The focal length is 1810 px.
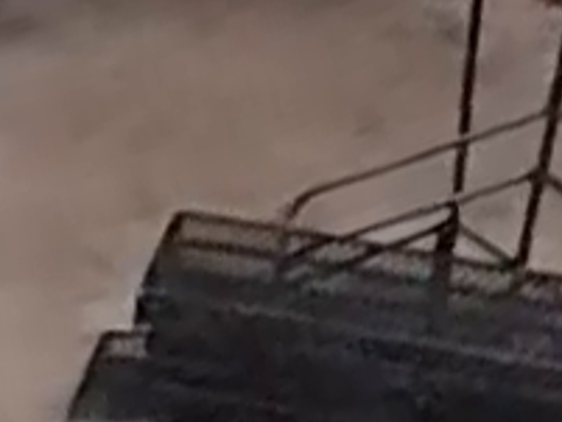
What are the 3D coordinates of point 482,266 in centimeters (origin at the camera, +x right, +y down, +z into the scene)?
(17.5, 4.9, 156.5)

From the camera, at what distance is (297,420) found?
158.6 centimetres

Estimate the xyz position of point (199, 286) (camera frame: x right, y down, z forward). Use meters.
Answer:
(-0.070, 0.065, 1.577)

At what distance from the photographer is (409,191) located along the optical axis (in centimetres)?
154.7

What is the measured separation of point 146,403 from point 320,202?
23.9cm

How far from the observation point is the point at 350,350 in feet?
5.16

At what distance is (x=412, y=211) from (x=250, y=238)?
0.14 metres

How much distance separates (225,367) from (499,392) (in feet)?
0.79

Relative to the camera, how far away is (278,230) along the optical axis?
1588 millimetres

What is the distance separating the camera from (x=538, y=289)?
5.125 feet

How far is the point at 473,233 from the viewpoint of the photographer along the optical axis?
1.56m

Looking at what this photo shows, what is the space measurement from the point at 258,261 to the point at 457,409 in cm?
21.6

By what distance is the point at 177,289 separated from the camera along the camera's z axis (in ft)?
5.21

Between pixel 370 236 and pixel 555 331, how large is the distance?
181 millimetres

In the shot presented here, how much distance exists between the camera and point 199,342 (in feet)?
5.23

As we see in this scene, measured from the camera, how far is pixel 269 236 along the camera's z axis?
1585 millimetres

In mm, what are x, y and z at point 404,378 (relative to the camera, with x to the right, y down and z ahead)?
(106, 145, 1561)
